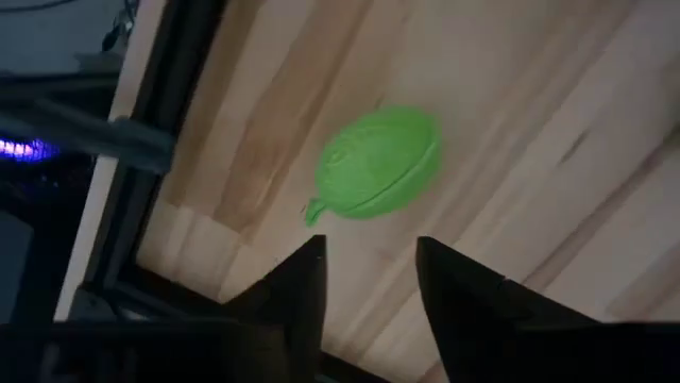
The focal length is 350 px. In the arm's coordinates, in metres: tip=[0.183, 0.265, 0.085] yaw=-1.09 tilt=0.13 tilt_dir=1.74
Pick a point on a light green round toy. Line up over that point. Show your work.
Light green round toy: at (380, 159)
Going straight down, the gripper lands at: (378, 197)
Gap right in the picture ~ 0.000 m
Gap up in the picture ~ 0.018 m
Picture right, in the arm's axes = (cos(yaw), sin(yaw)) = (cos(-1.09), sin(-1.09)) = (0.462, -0.887)
Picture up, in the arm's axes = (-sin(yaw), cos(yaw)) = (0.887, 0.462)
Move = gap right * picture right + gap up * picture up = 0.000 * (0.462, -0.887) + 0.018 * (0.887, 0.462) = (0.016, 0.008) m
New position = tip + move = (0.183, 0.265) + (0.016, 0.008) = (0.199, 0.273) m
Distance to move = sqrt(0.016**2 + 0.008**2) = 0.018 m
Lined up before the move (within 0.02 m)? 0.018 < 0.02, so yes
